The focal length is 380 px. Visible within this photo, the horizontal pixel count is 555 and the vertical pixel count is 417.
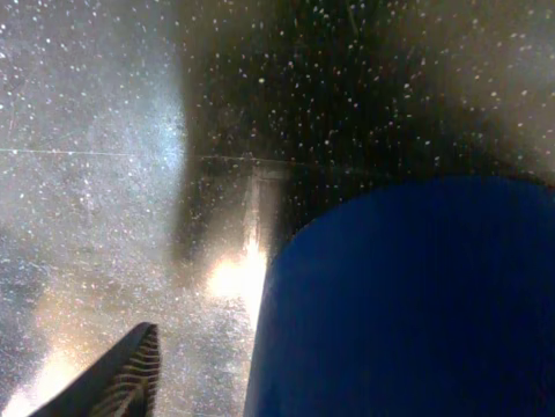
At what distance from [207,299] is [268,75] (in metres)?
0.069

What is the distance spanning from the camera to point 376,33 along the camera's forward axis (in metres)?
0.070

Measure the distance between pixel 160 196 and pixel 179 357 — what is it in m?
0.068

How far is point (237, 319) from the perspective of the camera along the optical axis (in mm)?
117

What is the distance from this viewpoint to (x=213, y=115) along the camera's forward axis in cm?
8.1

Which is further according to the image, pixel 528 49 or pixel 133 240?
pixel 133 240

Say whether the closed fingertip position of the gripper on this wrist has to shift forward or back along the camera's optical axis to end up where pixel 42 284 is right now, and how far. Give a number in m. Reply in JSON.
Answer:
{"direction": "forward", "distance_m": 0.021}

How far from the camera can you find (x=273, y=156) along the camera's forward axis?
0.085m

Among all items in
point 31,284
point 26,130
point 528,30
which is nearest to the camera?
point 528,30

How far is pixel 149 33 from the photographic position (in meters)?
0.073

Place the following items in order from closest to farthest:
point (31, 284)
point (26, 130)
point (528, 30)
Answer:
point (528, 30), point (26, 130), point (31, 284)

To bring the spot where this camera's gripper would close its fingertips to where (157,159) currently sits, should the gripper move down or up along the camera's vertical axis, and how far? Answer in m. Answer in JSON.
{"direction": "up", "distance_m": 0.043}

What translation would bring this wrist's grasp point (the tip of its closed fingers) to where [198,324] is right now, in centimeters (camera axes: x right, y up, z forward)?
(-1.6, -0.6, 2.2)

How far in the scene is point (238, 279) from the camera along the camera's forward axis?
4.23 inches

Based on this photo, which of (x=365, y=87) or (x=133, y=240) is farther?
(x=133, y=240)

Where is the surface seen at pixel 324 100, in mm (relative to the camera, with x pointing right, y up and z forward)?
(9, 22, 77)

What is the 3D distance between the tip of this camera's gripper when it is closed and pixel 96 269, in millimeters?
50

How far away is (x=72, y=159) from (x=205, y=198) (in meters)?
0.035

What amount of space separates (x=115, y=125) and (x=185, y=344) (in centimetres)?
7.9

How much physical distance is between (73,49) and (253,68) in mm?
39

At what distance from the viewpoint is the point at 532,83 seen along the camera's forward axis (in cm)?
7.2

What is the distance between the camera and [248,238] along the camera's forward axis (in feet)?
0.323

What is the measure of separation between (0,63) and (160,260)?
6.2 cm

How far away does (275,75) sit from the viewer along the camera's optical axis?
75mm

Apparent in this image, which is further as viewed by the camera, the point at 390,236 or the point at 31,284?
the point at 31,284

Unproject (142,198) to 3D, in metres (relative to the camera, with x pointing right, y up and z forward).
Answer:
(-0.035, 0.003, 0.095)

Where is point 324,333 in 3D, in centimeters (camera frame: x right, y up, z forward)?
(0.8, -2.1, 6.5)
